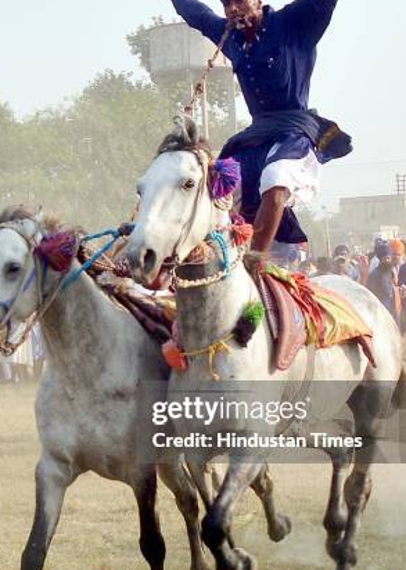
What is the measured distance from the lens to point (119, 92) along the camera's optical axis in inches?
2515

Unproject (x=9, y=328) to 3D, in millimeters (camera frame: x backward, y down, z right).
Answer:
(-5179, 209, -930)

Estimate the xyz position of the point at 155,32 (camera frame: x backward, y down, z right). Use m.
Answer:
(-31.59, -7.38, -1.38)

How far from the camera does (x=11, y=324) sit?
5.20 m

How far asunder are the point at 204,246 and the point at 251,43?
172cm

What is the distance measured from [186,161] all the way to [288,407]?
154 cm

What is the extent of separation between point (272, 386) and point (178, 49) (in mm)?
27062

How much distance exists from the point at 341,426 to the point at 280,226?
1.60 metres

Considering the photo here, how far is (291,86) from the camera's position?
242 inches

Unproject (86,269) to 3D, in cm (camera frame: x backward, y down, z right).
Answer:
(-554, -8, -60)

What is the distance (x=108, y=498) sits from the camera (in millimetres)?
9102

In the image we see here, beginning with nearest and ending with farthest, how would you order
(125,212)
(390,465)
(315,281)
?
(315,281), (390,465), (125,212)

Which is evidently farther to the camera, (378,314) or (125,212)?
(125,212)

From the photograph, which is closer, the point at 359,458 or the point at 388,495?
the point at 359,458

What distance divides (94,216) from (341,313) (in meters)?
53.0

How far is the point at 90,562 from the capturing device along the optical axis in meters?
7.01

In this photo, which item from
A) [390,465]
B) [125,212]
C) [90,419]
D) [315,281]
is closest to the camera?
[90,419]

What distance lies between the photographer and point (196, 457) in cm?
534

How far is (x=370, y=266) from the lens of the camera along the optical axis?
19.6 m

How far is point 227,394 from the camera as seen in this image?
16.7 ft

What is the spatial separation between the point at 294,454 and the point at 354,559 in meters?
3.18

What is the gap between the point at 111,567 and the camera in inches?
270

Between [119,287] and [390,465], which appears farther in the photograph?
[390,465]
